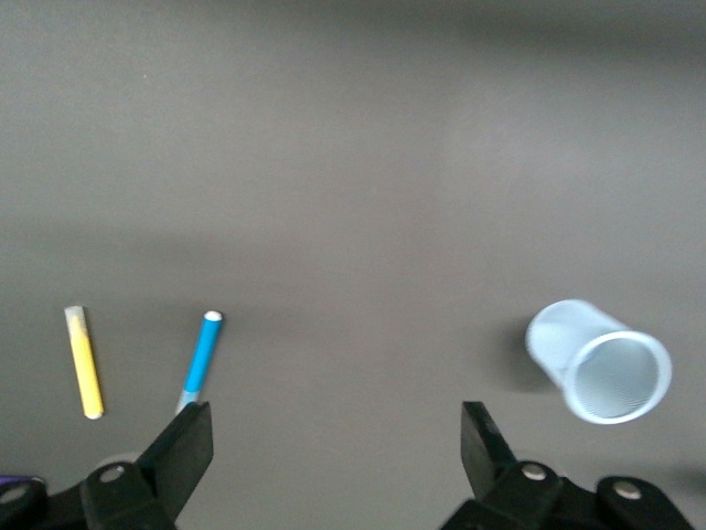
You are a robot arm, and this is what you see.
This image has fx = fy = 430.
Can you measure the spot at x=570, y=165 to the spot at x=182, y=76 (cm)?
38.4 cm
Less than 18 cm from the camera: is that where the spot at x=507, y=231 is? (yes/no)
no
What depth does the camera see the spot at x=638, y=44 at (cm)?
Maybe 39.1 cm.
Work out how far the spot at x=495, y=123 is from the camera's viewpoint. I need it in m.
Approximately 0.409 m.
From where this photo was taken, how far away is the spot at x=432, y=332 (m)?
That's 0.465 m.
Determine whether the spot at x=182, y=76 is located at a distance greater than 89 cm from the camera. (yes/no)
no
